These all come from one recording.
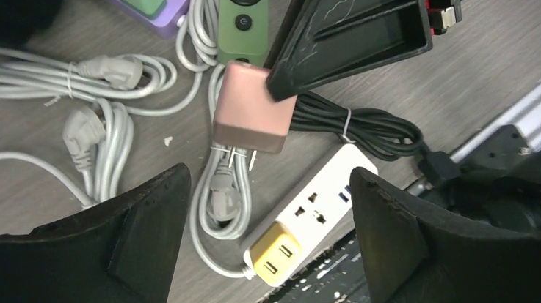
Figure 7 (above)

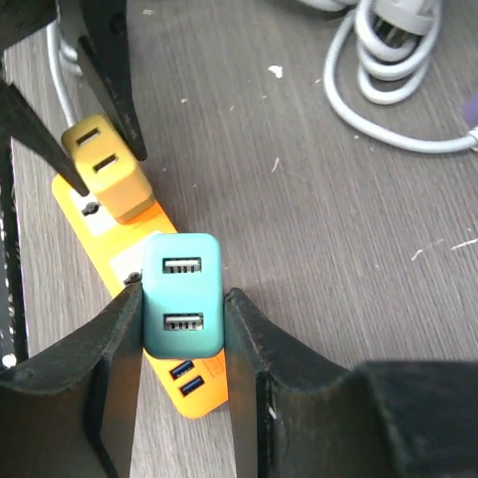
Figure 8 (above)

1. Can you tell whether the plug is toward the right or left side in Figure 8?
left
